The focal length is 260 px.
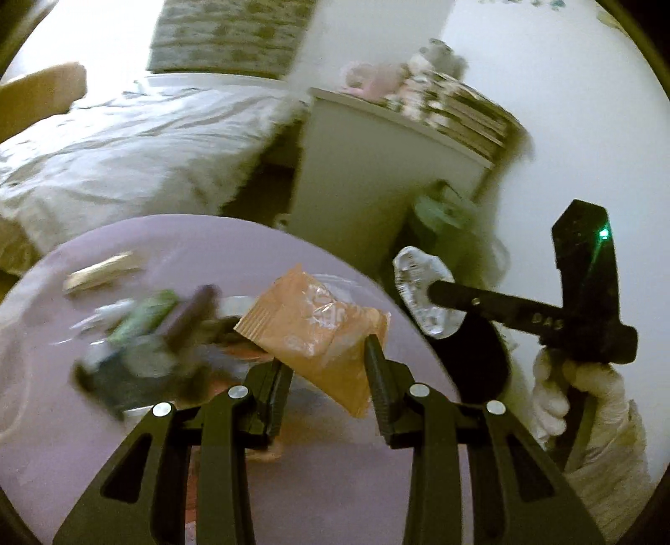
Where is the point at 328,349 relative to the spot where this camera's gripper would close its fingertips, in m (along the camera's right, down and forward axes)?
(0.000, -0.005, -0.025)

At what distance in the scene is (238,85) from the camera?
1322 millimetres

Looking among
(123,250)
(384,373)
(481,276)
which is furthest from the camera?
(481,276)

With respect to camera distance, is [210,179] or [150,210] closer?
[150,210]

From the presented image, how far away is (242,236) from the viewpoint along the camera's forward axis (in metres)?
0.330

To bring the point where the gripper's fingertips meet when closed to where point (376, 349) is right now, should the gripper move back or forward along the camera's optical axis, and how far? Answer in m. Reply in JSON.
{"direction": "back", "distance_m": 0.022}

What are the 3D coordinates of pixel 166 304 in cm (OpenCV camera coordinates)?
(-15.2, 2.4, 20.4)

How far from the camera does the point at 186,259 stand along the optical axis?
272 millimetres

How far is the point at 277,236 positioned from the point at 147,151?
59.6cm

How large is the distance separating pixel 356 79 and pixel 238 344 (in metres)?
1.739

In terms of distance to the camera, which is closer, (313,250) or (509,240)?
(313,250)

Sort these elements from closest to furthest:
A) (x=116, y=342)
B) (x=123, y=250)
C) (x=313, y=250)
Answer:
(x=116, y=342) → (x=123, y=250) → (x=313, y=250)

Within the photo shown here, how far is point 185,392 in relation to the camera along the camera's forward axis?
0.167m

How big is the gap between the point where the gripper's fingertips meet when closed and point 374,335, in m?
0.024

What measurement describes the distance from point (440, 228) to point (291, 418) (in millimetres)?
571

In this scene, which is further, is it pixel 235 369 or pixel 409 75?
pixel 409 75

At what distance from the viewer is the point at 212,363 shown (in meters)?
0.169

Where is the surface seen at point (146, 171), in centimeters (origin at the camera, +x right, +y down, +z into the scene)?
(-45.8, -26.7, 48.1)

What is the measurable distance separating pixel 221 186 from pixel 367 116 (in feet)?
1.626

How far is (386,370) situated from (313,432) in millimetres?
136

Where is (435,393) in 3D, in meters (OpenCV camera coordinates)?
(0.035, 0.037, 0.074)

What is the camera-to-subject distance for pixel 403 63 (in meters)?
1.221

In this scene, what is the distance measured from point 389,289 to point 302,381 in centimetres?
61.2

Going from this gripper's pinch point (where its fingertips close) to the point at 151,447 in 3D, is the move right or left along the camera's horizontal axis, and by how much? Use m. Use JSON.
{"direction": "left", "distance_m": 0.048}

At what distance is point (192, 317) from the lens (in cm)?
20.7

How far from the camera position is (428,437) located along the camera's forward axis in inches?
2.21

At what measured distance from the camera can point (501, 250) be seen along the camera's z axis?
0.643 meters
